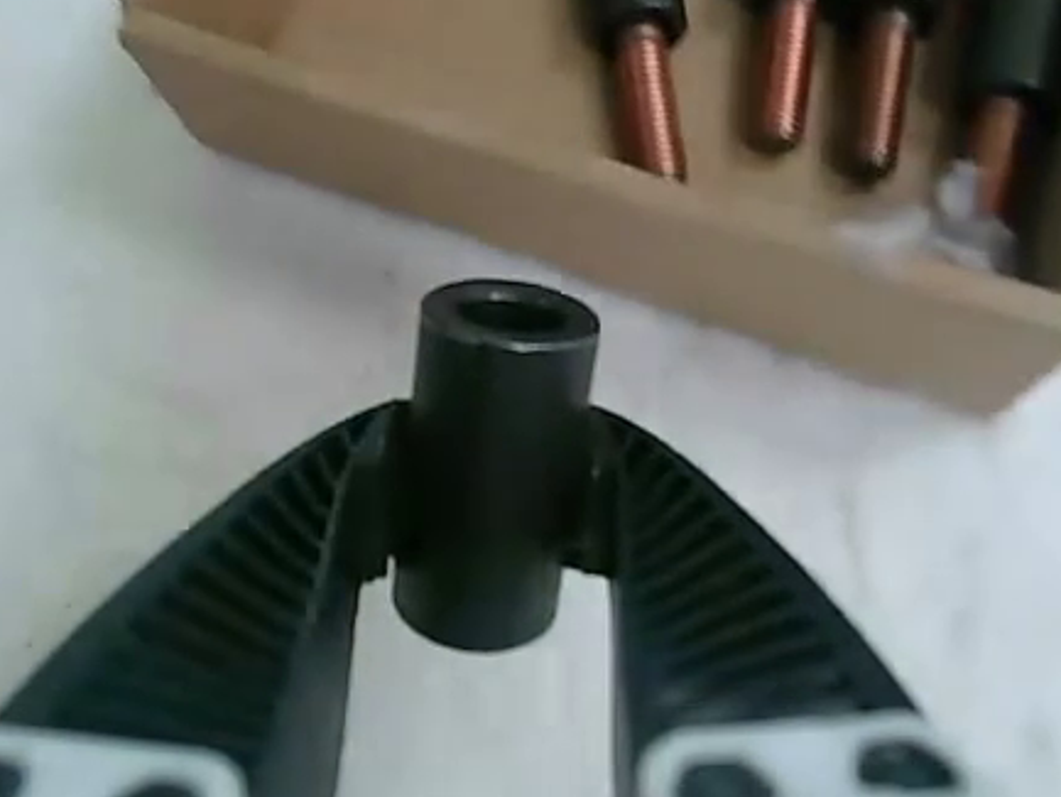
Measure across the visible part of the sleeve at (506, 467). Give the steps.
Actual size ~ 2.1 cm
Edge pixels: (403, 453), (590, 479)
Size in the image = sqrt((590 - 403)**2 + (479 - 453)**2) = 189 px
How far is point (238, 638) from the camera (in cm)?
8.9
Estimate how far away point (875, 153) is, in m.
0.19
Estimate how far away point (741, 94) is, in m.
0.21
